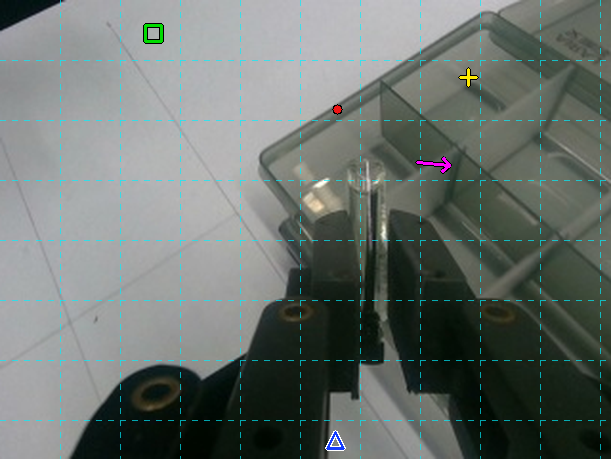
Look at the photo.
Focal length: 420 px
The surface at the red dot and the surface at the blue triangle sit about 13.1 centimetres from each other.
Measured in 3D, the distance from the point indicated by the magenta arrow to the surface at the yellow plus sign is 8.9 centimetres.
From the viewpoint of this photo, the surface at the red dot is 17.4 centimetres away.
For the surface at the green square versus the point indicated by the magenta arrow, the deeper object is the surface at the green square.
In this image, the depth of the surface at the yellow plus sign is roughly 22.0 centimetres.
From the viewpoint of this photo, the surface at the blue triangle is 15.5 centimetres away.
